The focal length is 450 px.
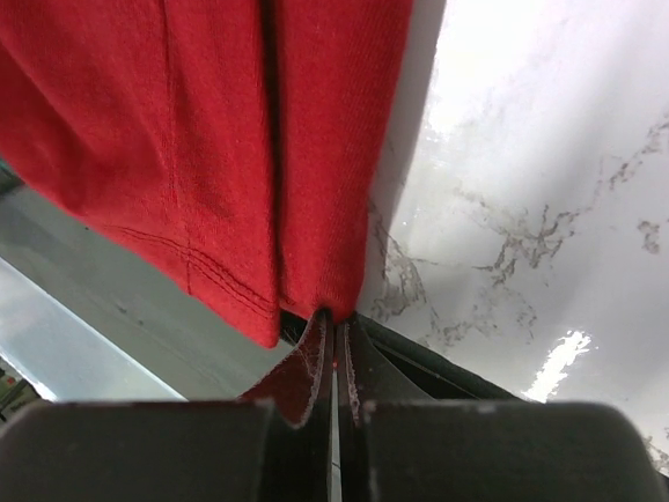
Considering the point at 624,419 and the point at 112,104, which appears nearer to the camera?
the point at 624,419

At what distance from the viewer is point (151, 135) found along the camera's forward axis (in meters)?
0.135

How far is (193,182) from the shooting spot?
0.436 feet

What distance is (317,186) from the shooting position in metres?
0.106

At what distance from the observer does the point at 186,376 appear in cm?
25.4

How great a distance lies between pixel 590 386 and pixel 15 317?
0.551 metres

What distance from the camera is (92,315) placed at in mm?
296

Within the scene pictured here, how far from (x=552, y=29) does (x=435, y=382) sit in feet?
0.324

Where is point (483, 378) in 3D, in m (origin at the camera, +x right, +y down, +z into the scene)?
(0.040, 0.035, 0.122)

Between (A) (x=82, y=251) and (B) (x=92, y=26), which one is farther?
(A) (x=82, y=251)

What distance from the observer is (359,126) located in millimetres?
93

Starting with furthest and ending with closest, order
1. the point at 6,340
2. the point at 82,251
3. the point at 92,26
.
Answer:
the point at 6,340
the point at 82,251
the point at 92,26

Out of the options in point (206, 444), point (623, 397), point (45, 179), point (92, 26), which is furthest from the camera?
point (45, 179)

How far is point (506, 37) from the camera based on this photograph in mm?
73

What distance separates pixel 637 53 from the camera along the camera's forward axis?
6.4 centimetres

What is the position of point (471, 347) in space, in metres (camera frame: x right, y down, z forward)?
(0.036, 0.025, 0.117)

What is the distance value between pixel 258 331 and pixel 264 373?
4.7cm

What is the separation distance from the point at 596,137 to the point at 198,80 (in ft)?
0.289

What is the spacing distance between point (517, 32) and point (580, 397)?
83 millimetres

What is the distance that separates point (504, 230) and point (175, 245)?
0.367ft

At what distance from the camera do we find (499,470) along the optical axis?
0.031 metres

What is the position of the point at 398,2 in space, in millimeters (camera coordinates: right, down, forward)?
(11, -43, 77)

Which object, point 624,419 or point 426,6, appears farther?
point 426,6
